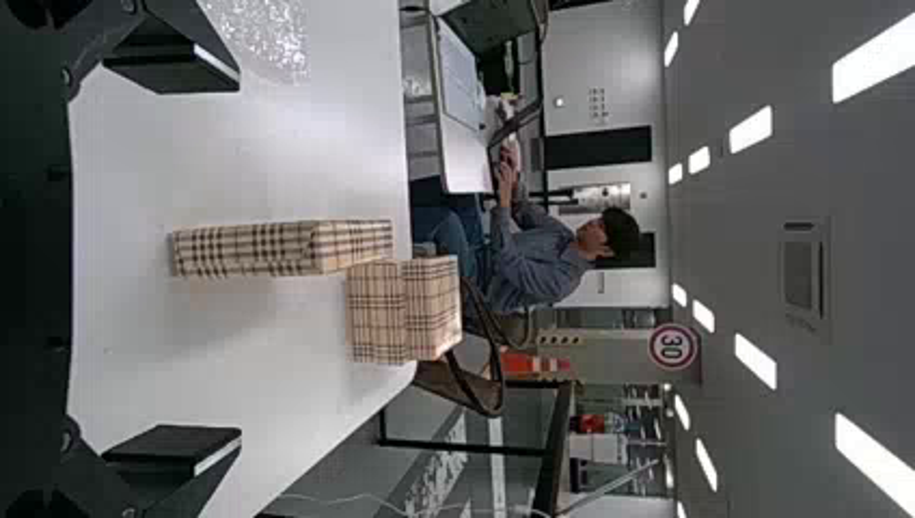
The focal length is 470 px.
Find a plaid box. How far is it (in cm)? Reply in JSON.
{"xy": [303, 247], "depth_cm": 25.9}
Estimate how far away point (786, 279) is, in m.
3.887
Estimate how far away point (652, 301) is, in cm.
780.5
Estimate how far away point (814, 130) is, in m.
3.375
